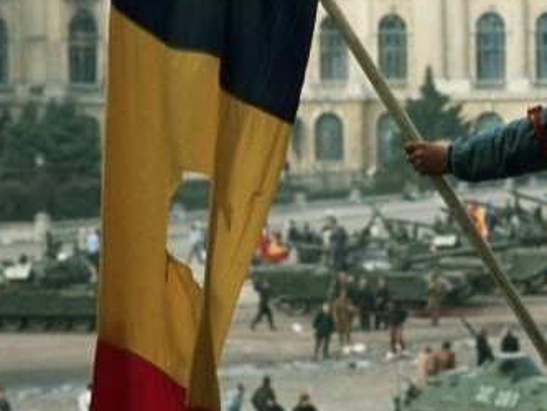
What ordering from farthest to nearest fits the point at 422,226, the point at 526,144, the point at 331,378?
the point at 422,226
the point at 331,378
the point at 526,144

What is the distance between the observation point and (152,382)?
683 centimetres

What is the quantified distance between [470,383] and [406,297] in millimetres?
19216

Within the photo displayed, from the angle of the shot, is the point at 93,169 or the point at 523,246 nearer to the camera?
the point at 523,246

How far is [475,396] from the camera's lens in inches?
1271

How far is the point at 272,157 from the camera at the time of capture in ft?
22.8

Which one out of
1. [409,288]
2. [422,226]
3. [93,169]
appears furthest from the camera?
[93,169]

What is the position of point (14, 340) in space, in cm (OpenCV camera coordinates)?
(-410, 214, 4965)

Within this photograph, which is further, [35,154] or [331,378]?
[35,154]

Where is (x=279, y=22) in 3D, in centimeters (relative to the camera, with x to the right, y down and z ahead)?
(1, -41, 701)

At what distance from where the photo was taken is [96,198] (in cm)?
7572

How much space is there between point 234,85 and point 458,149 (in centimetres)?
64

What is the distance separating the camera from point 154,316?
6.87 m

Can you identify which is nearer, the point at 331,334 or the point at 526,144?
the point at 526,144

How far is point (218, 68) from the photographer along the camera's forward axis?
695 centimetres

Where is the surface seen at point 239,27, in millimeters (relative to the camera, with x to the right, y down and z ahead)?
(-75, -396, 6964)

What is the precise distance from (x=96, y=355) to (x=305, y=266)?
156 ft

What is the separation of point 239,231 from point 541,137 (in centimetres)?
75

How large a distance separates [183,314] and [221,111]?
18.1 inches

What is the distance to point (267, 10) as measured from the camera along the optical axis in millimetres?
7000

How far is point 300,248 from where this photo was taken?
59.3m

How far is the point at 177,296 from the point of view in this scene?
6.87m

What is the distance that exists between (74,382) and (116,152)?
36.0 m
